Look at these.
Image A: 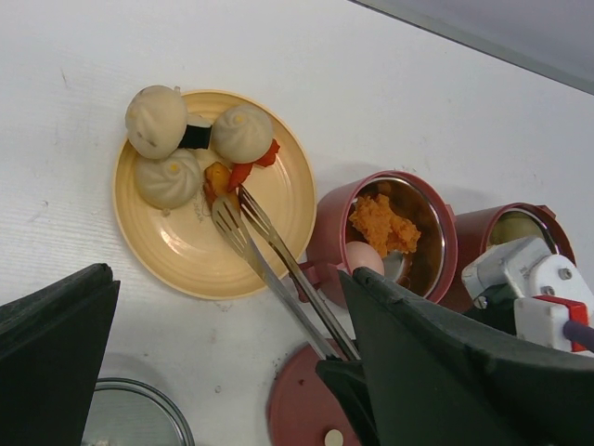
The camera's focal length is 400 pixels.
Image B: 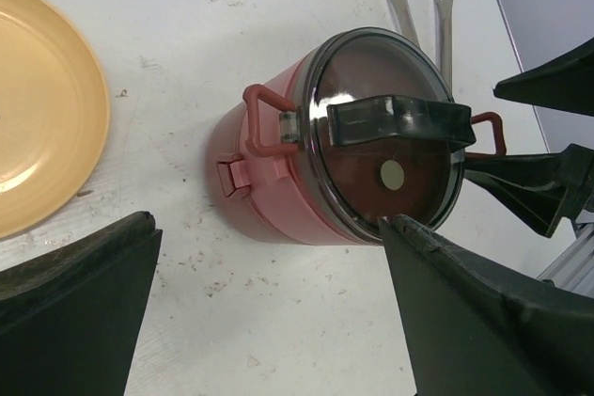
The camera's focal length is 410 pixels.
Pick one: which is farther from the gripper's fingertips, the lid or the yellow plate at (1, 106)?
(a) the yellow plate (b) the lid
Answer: a
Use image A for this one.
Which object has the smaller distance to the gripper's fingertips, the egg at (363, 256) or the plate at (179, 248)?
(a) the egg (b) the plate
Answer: b
